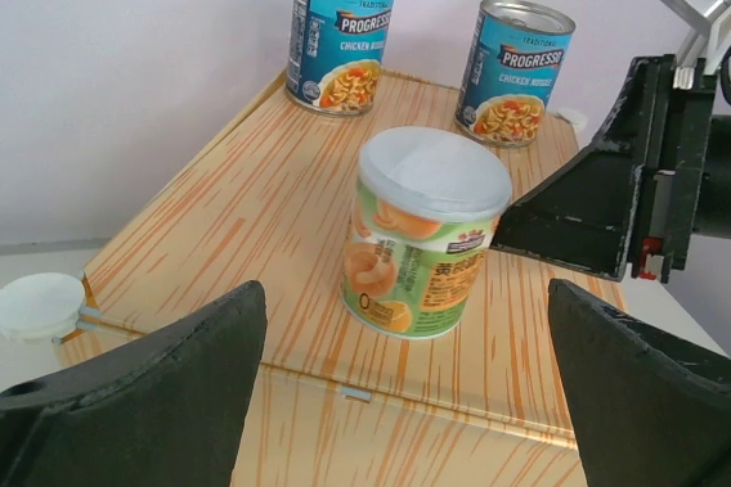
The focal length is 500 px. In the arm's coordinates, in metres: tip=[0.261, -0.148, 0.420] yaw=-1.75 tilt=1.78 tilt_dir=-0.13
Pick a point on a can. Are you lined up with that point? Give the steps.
Can: pixel (341, 7)
Going straight down, the gripper lands at: (355, 452)
Error right in the picture: about -0.051 m
Error up in the picture: about 0.321 m
Picture right, in the arm's axes = (cos(yaw), sin(yaw)) = (cos(-1.75), sin(-1.75)) = (-0.178, -0.984)
Picture up, in the arm's axes = (-sin(yaw), cos(yaw)) = (0.984, -0.178)
Move = error right * picture right + error up * picture up = -0.051 * (-0.178, -0.984) + 0.321 * (0.984, -0.178) = (0.325, -0.007) m
Goal = tip + move = (0.261, -0.148) + (0.325, -0.007) = (0.586, -0.155) m
Distance to move = sqrt(0.325^2 + (-0.007)^2) = 0.325 m
Lined up (within 0.02 m)? 0.325 >= 0.02, so no
